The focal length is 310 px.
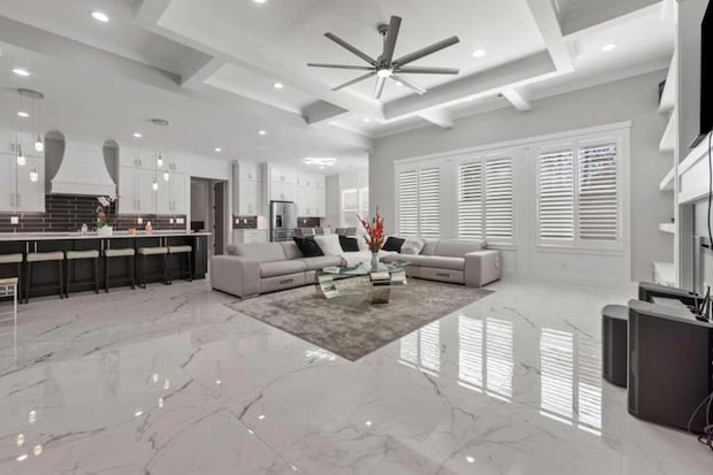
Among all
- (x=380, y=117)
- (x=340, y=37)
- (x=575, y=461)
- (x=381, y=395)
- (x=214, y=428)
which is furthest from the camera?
(x=380, y=117)

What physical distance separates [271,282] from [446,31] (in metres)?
3.95

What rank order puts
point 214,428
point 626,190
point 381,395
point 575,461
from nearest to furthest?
1. point 575,461
2. point 214,428
3. point 381,395
4. point 626,190

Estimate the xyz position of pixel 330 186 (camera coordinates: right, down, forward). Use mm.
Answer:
(-921, -1805, 11181)

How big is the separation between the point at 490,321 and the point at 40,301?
5889mm

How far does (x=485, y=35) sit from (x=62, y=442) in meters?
4.84

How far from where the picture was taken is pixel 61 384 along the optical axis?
209 centimetres

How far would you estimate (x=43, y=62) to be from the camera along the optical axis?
11.2ft

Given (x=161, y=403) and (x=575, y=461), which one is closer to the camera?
(x=575, y=461)

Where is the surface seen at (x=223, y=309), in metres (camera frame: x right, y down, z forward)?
(-1.65, 0.90, 3.90)

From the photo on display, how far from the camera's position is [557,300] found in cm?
421

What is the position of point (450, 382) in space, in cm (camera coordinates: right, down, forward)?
(62, 96, 209)

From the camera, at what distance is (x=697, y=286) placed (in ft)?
7.84

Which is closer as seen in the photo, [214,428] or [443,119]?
[214,428]

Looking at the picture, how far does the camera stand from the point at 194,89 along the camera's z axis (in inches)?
173

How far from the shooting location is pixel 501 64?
171 inches

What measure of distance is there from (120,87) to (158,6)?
1906 millimetres

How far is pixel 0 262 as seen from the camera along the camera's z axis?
4.14m

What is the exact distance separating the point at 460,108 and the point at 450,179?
54.3 inches

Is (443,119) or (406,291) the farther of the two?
(443,119)

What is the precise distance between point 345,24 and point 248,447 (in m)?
3.77

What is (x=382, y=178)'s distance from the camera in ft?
25.5

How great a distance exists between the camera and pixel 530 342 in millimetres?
2771
